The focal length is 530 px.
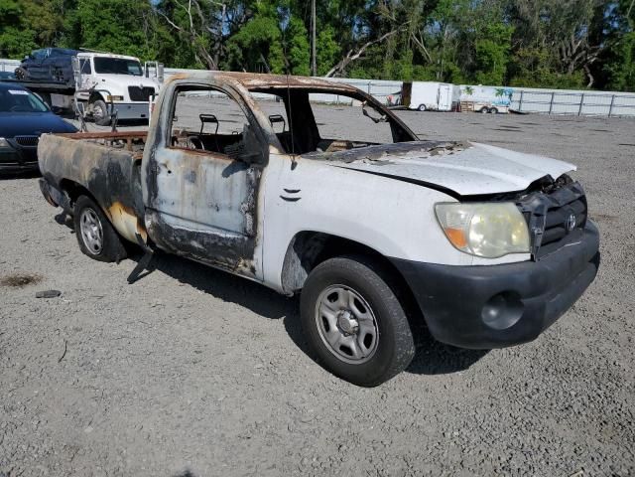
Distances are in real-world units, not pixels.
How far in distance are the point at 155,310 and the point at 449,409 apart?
236cm

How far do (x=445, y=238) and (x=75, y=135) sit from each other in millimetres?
4311

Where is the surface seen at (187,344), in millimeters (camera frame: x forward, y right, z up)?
(3664, -894, -724)

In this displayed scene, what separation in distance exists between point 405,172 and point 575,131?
2293 cm

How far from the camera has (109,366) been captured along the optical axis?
3.38m

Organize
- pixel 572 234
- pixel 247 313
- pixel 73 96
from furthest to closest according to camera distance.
1. pixel 73 96
2. pixel 247 313
3. pixel 572 234

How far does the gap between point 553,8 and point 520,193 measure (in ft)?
206

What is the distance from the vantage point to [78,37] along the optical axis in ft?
174

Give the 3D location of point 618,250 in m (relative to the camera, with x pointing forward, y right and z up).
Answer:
(5.72, 3.22, -0.13)

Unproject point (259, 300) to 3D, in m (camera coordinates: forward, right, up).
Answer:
(4.36, -0.47, -0.51)

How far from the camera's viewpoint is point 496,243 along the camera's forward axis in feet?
8.98

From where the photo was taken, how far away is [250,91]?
12.1 ft

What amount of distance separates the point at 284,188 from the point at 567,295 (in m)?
1.74

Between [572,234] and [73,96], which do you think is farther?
[73,96]

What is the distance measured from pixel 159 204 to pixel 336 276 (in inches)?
70.0

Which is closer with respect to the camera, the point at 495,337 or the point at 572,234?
the point at 495,337

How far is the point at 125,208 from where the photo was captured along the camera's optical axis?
4488mm

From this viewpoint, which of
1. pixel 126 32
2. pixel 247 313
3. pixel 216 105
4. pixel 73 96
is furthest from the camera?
pixel 126 32

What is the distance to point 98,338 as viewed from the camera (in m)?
3.72

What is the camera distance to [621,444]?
8.88ft

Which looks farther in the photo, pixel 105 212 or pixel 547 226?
pixel 105 212

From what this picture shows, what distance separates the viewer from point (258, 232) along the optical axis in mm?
3447

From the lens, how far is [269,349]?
11.9 ft
